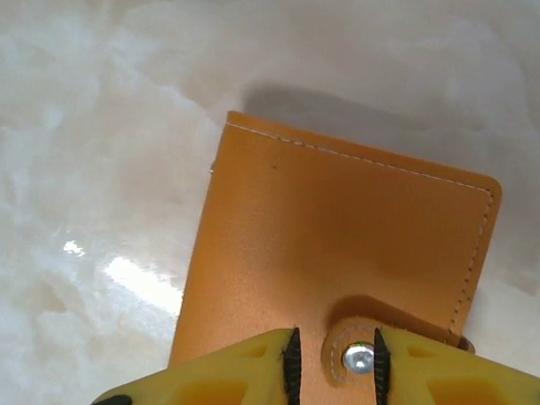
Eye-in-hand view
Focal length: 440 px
Determine, in the wrist camera frame, whether the TCP must shift up or down to point straight at the card holder at <333, 238>. Use a full sentence.
For the jaws to point directly at the card holder at <333, 238>, the camera frame direction is up.
What's the sideways correction so the jaws line up with the card holder at <333, 238>? Use a full sentence.
Lining my fingers up with the card holder at <333, 238> takes a sideways move of 1 mm left.
find the forward offset of the card holder at <333, 238> from the fingertips along the approach axis
Use a full sentence.
The remaining forward travel before the fingers are even with the card holder at <333, 238> is 24 mm.
